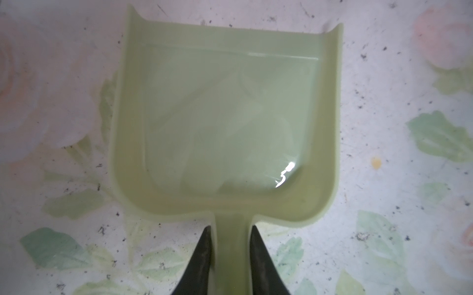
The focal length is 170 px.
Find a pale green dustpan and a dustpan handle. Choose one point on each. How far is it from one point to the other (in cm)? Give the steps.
Pale green dustpan: at (224, 142), depth ≈ 11.1 cm
Dustpan handle: at (232, 224), depth ≈ 8.3 cm
Offset in the image plane ≈ 3.9 cm
Depth offset = 11.1 - 8.3 = 2.8 cm
Total distance = √(offset in the image plane² + depth offset²) = √(3.9² + 2.8²) = 4.8 cm
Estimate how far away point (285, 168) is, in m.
0.11
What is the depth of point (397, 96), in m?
0.11
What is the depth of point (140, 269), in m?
0.13
